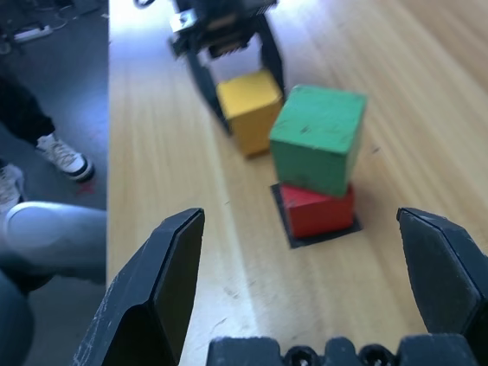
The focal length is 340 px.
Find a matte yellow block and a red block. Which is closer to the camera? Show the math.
Matte yellow block: at (251, 101), depth ≈ 24.6 cm
Red block: at (315, 214), depth ≈ 20.8 cm
Comparison: 20.8 < 24.6
Closer to the camera: red block
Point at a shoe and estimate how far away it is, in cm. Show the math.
Pixel: (71, 162)
Edge pixels: (41, 137), (90, 177)
Size in the image = √((90 - 41)² + (177 - 137)²) = 63 px
True size ≈ 25.6 cm
Distance from the camera = focal length · true size / size in the image = 340 · 25.6 / 63 = 138.2 cm
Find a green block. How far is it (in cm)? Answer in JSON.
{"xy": [315, 134], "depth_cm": 16.9}
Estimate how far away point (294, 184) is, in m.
0.201
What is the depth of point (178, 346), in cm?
9.0
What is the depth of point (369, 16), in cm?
35.5
